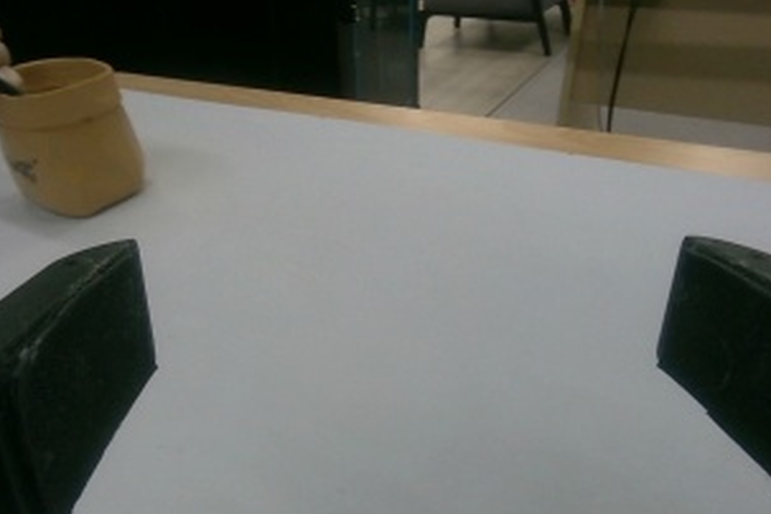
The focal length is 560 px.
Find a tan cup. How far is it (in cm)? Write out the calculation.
Position in the image: (67, 141)
Opposite edges: (7, 157), (126, 114)
Size in the image = √((126 - 7)² + (157 - 114)²) = 127 px
Real size ≈ 7.3 cm
Depth = focal length · real size / size in the image = 560 · 7.3 / 127 = 32.2 cm
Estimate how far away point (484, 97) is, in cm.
263.3
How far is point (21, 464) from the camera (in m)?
0.061
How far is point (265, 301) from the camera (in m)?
0.263
